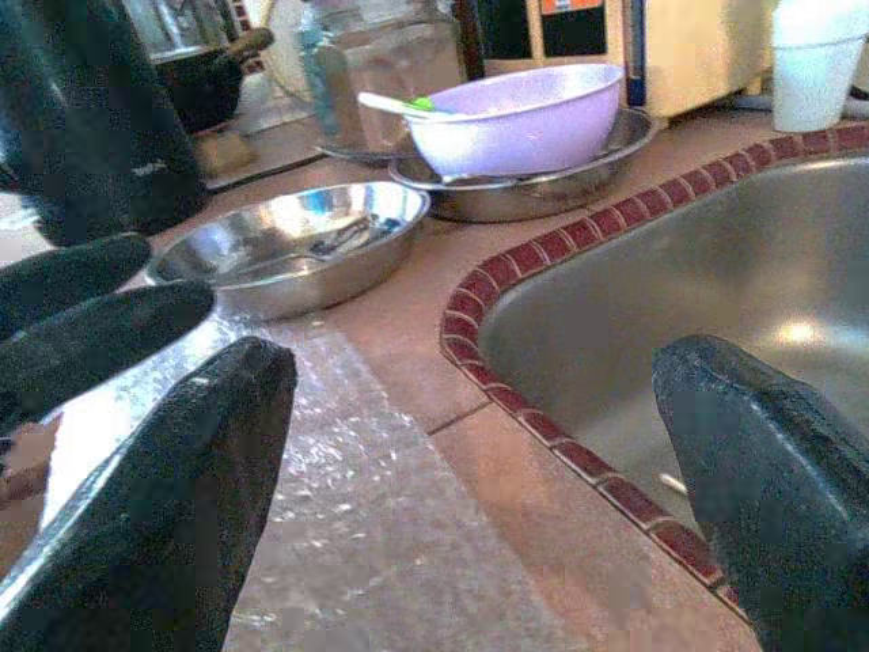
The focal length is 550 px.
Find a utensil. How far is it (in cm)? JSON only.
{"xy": [269, 231], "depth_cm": 36.8}
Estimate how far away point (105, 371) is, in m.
0.177
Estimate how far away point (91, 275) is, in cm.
20.8
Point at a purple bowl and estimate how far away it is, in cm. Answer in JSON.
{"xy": [538, 121], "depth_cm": 30.2}
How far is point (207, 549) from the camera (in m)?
0.064
